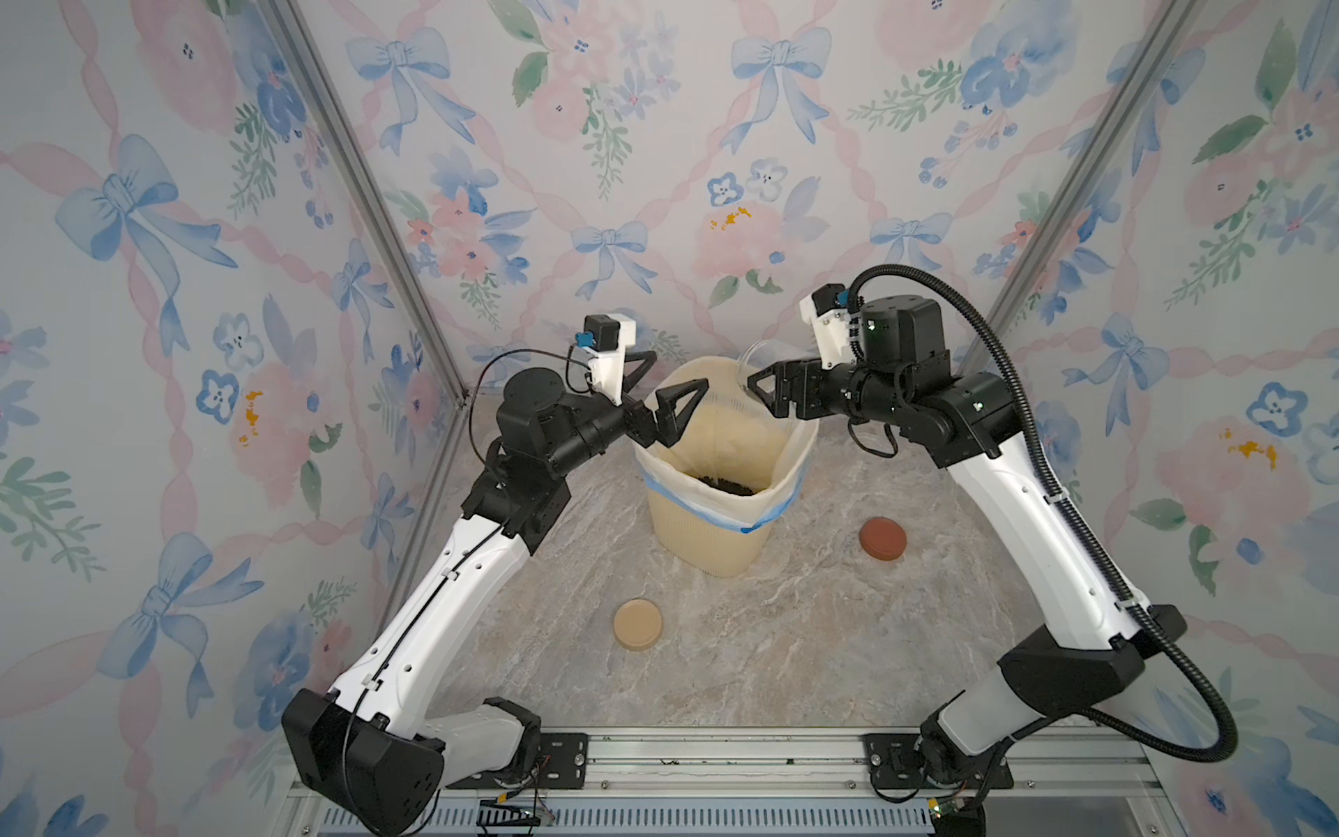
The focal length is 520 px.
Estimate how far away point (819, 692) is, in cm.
82.3
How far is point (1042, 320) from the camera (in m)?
0.987
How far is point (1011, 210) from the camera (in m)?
0.933
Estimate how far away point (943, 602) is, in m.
0.916
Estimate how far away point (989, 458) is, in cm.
43.7
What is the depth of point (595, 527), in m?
1.008
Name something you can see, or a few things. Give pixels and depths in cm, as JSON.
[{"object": "red jar lid", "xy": [885, 539], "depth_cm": 97.8}, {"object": "tan jar lid", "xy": [639, 625], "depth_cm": 87.3}, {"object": "cream ribbed trash bin", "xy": [714, 549], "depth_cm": 97.0}]
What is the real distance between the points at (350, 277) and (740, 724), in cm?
95.8
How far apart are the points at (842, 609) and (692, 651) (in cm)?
27.1
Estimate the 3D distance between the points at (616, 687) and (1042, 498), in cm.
65.6
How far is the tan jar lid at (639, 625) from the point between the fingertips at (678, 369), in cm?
46.4
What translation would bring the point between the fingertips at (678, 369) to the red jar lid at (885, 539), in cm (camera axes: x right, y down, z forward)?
38.8, 26.9, 34.1
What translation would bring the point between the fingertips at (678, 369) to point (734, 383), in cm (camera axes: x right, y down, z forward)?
7.6, 0.9, 6.8
